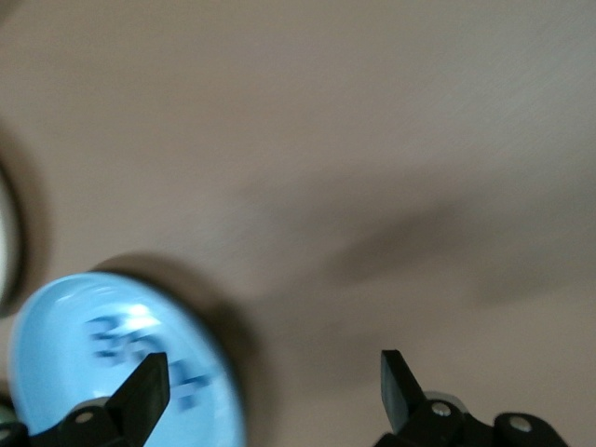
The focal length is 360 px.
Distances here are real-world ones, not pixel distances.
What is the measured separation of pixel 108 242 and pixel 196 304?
0.272ft

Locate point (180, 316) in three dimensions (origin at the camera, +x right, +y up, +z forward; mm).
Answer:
(-80, -61, 240)

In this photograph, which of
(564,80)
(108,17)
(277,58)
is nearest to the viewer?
(564,80)

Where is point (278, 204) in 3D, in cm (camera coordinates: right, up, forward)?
(-1.3, 1.2, 21.8)

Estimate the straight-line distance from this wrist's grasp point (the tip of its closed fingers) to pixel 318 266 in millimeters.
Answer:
67

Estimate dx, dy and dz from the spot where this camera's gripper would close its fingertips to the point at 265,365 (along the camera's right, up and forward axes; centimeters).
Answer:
(-1.2, -3.4, 7.6)

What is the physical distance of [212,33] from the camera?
212mm

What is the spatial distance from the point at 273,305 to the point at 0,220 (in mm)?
227

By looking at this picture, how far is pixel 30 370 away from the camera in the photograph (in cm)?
27.9

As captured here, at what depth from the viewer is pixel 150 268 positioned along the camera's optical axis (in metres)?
0.256

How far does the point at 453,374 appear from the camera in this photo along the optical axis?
7.99 inches

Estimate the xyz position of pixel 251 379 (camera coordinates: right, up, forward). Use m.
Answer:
(-0.033, -0.106, 0.246)

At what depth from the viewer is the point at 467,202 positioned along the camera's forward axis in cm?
18.5

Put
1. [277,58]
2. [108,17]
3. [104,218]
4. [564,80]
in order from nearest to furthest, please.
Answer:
[564,80] < [277,58] < [108,17] < [104,218]

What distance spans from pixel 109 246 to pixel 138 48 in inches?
5.46

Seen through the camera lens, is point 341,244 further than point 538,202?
Yes

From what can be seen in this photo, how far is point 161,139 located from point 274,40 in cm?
9.6

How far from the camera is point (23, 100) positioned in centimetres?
26.6

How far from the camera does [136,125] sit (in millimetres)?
240

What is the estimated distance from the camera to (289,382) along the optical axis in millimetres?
237

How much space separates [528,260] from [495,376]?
0.068 metres

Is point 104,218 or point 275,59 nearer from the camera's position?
point 275,59

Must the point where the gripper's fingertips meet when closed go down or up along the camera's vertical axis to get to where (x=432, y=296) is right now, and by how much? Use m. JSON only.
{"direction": "up", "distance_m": 0.020}

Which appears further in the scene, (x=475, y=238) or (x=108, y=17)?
(x=108, y=17)

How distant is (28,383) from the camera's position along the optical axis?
0.280 meters

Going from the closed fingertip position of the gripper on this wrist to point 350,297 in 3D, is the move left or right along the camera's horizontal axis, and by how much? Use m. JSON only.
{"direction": "right", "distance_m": 0.041}

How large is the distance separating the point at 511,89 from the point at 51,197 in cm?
31.3
